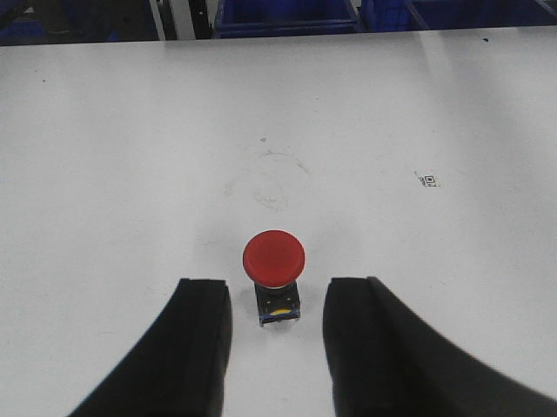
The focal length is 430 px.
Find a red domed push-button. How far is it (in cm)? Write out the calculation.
Position in the image: (273, 255)
Endpoints: (243, 259), (304, 259)
Size in the image = 304 - 243 = 61 px
Real size ≈ 3.7 cm
Depth = focal length × real size / size in the image = 430 × 3.7 / 61 = 26.1 cm
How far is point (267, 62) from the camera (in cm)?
49.6
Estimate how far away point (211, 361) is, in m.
0.079
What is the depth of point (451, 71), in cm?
48.4
